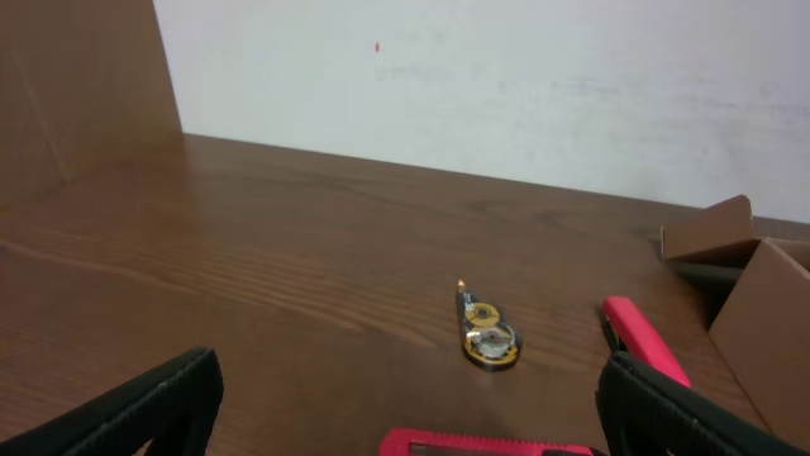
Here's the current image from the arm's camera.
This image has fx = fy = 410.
With the gripper as reference, the box at (761,327) sits to the right.
Only counting the approach direction, the box at (761,327) is forward of the fingertip plane by 6 inches.
